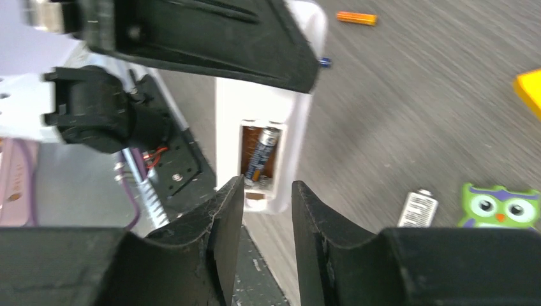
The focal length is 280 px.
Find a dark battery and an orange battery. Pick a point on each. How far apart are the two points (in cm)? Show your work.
Dark battery: pixel (269, 134), depth ≈ 14.6 cm
Orange battery: pixel (365, 19), depth ≈ 29.6 cm
Offset in the image plane ≈ 16.9 cm
Depth offset = 29.6 − 14.6 = 15.0 cm
Total distance = √(offset in the image plane² + depth offset²) = √(16.9² + 15.0²) = 22.6 cm
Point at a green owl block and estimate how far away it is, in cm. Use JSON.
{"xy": [496, 207], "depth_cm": 22.0}
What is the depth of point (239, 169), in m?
0.160
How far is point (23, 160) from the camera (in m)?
0.550
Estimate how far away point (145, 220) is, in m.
0.413
